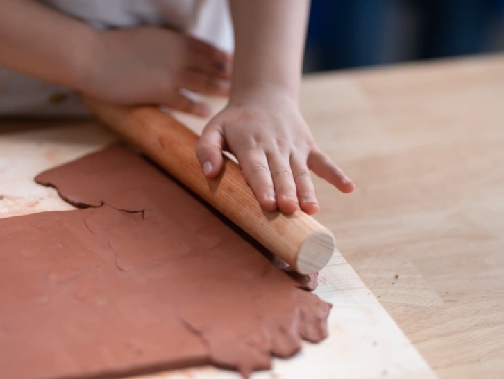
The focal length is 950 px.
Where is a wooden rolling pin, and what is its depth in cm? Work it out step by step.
Position in the image: (219, 190)
Edges: (85, 98), (327, 263)
Apparent size = sqrt((327 - 85)**2 + (263 - 98)**2) = 293 px
Actual size ~ 23.0 cm
Distance = focal length * actual size / apparent size = 950 * 23.0 / 293 = 74.6 cm
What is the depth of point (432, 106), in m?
1.037
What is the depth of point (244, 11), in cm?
87.7
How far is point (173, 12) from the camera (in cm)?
94.2
